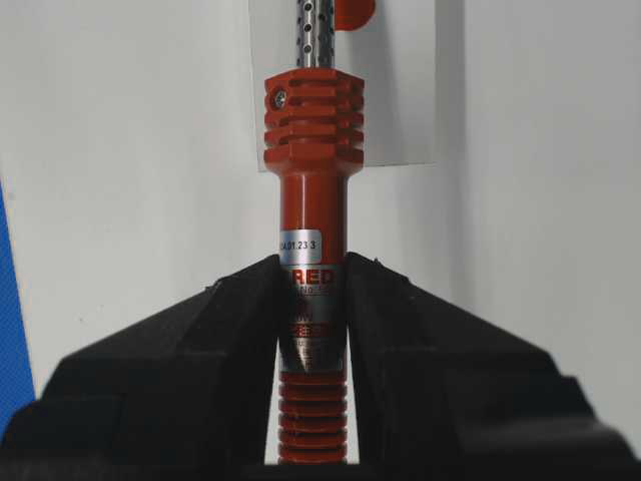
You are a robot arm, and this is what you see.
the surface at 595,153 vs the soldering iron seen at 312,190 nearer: soldering iron seen at 312,190
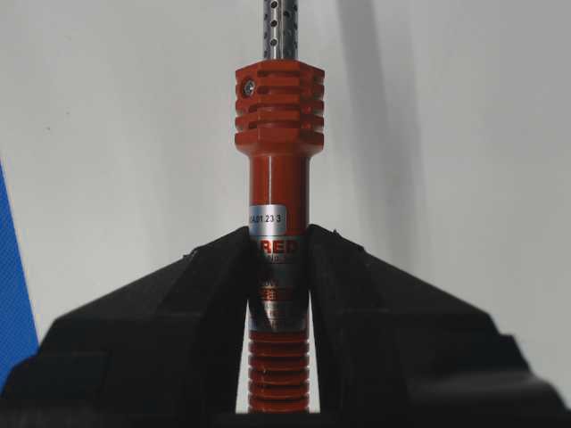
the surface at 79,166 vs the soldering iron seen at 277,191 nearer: soldering iron seen at 277,191
